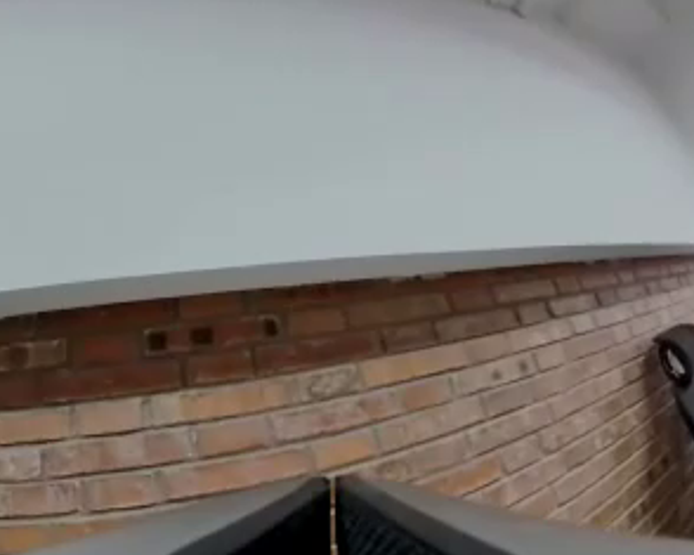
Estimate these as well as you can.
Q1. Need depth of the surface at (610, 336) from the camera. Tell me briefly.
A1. 89.6 centimetres or so.

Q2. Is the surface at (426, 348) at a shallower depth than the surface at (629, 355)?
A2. Yes.

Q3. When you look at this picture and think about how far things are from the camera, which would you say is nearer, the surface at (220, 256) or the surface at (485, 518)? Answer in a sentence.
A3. The closer one is the surface at (485, 518).

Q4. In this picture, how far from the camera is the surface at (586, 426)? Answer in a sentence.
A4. I'd estimate 73.2 centimetres.

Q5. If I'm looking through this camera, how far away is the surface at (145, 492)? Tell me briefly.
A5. 41.9 centimetres or so.

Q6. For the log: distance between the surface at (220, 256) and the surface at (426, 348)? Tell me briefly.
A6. Close to 42.6 centimetres.

